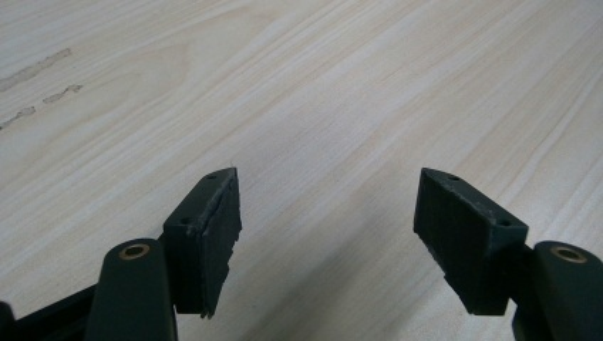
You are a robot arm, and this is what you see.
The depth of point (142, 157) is 14.1 centimeters.
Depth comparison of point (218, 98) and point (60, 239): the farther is point (218, 98).
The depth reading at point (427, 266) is 12.8 centimeters.
